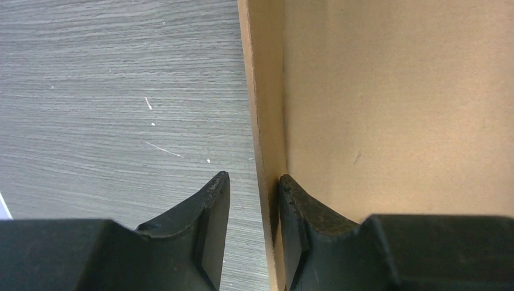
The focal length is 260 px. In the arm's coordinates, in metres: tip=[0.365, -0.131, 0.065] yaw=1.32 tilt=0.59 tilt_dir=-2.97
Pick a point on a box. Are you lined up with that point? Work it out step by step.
Box: pixel (380, 76)
Going straight down, the gripper lands at: (271, 149)
Error right in the image: about 0.066 m
Error up in the image: about 0.055 m
Image right, in the arm's axes = (cos(yaw), sin(yaw)) = (cos(1.32), sin(1.32)) = (0.248, 0.969)
Image up, in the arm's axes = (-sin(yaw), cos(yaw)) = (-0.969, 0.248)
Move = error right * image right + error up * image up = 0.066 * (0.248, 0.969) + 0.055 * (-0.969, 0.248) = (-0.037, 0.078) m
New position = tip + move = (0.365, -0.131) + (-0.037, 0.078) = (0.328, -0.053) m
Distance to move = sqrt((-0.037)^2 + 0.078^2) = 0.086 m
Lined up (within 0.02 m)? 0.086 >= 0.02, so no
